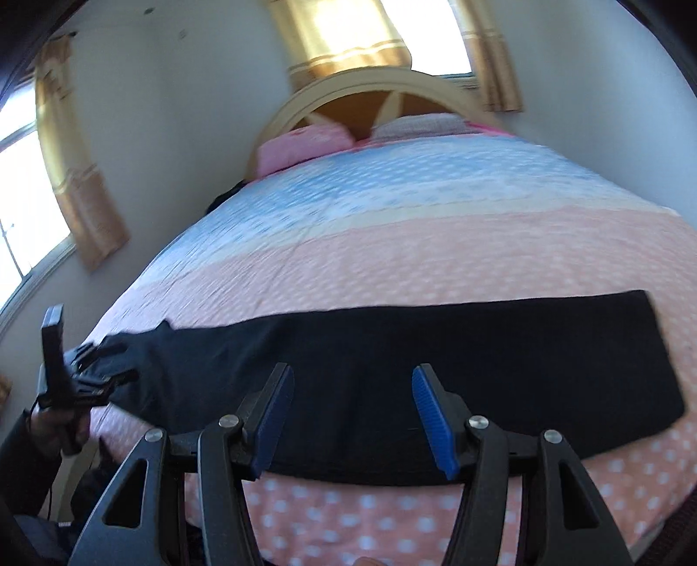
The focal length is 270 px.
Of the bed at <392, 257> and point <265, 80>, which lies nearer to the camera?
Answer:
That's the bed at <392, 257>.
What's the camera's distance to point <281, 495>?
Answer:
Approximately 15.5 centimetres.
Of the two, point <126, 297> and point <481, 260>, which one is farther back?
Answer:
point <126, 297>
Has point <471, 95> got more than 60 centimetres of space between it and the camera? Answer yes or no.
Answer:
Yes.
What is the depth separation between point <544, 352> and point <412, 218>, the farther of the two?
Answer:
About 27.4 centimetres.
